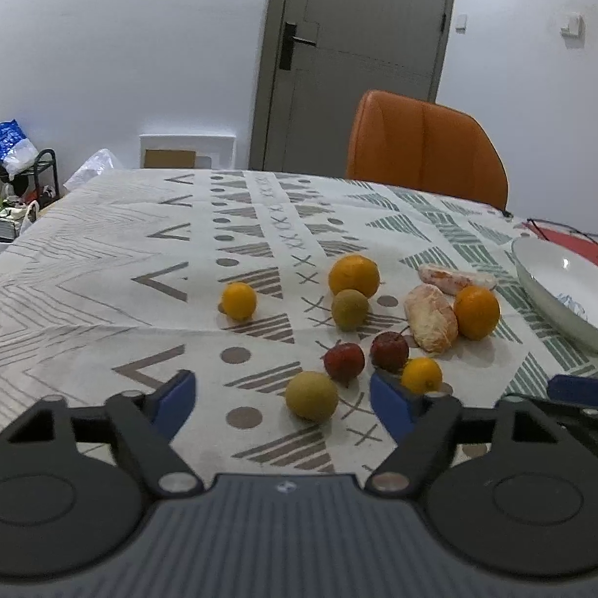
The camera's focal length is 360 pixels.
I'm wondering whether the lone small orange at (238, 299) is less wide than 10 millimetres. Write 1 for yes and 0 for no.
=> 0
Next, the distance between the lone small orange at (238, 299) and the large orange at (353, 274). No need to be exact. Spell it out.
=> Eighty-five millimetres.
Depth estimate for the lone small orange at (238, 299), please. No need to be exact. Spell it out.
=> Two hundred forty-two millimetres.
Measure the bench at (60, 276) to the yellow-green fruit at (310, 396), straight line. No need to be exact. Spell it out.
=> Two hundred eighteen millimetres.
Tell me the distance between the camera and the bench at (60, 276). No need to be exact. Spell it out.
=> Two hundred fifty-two millimetres.
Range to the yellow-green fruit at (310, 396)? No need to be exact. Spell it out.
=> One hundred eighty millimetres.
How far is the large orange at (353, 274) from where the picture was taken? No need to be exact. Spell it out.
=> Two hundred sixty-one millimetres.
